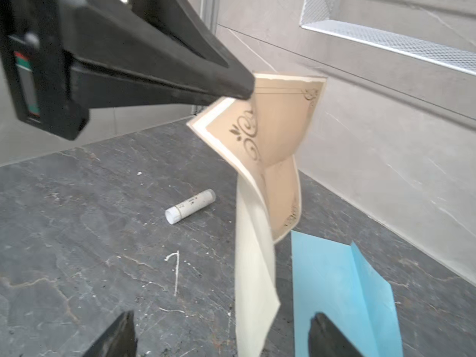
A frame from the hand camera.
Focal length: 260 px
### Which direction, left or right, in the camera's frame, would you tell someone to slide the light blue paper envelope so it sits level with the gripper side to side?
left

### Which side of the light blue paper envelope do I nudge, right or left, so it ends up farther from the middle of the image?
left

